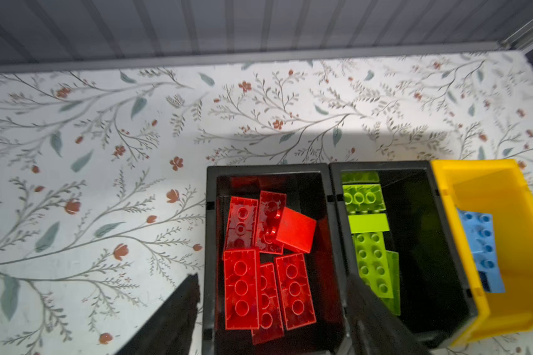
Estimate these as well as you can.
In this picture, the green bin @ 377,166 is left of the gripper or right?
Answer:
right
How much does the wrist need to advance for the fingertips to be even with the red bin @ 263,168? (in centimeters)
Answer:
11.8cm
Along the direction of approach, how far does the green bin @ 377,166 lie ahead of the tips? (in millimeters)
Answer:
135mm
